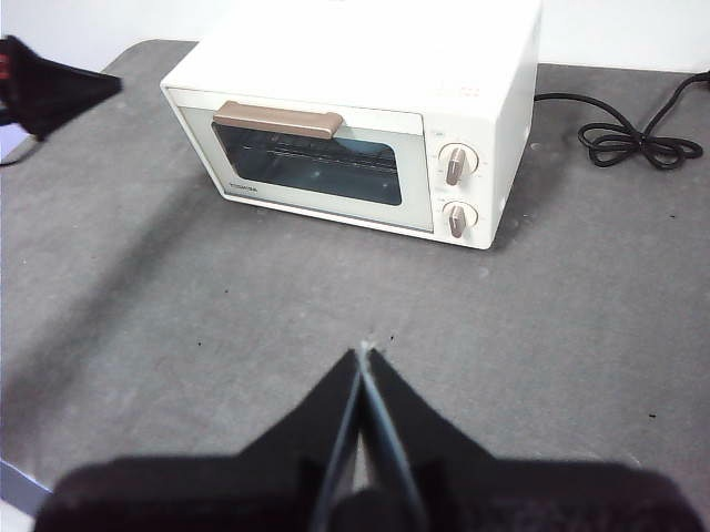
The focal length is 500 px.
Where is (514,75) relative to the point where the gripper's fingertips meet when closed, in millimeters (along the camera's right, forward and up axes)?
(133, 313, 194)

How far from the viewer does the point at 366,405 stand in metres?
0.110

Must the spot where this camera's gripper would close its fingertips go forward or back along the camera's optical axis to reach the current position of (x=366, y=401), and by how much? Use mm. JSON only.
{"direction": "back", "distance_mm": 24}

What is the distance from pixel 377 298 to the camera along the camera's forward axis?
0.568m

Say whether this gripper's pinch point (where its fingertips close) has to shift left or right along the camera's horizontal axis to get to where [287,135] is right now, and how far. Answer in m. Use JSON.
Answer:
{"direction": "left", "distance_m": 0.079}

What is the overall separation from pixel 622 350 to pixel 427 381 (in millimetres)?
191

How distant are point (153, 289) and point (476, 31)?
475 mm

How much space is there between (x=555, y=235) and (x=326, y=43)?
33.3 cm

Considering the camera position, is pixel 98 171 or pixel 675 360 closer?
pixel 675 360

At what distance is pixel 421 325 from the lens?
0.538m

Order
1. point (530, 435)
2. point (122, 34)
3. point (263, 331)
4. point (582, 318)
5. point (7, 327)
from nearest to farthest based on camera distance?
point (530, 435) < point (582, 318) < point (263, 331) < point (7, 327) < point (122, 34)

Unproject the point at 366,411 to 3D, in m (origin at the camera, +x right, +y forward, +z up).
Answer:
(0.001, 0.111, -0.033)

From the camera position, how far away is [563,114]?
0.708 metres

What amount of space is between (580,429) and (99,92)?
539mm

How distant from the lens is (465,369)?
0.500 meters

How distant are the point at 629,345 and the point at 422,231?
239 mm

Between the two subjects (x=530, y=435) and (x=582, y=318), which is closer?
(x=530, y=435)

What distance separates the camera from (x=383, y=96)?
0.451 m

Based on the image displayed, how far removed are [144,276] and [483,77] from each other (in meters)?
0.471

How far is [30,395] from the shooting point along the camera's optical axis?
1.834 ft

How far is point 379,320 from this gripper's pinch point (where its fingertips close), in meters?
0.419

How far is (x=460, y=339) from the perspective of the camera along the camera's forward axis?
52.1cm

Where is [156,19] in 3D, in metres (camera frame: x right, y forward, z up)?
(-0.413, 1.003, 0.490)

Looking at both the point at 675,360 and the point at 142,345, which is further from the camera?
the point at 142,345

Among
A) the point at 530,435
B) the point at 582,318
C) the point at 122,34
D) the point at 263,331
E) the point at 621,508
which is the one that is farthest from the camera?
the point at 122,34

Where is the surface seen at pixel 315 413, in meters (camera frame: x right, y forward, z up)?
(-0.009, 0.092, -0.028)

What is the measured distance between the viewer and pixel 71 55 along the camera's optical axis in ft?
3.847
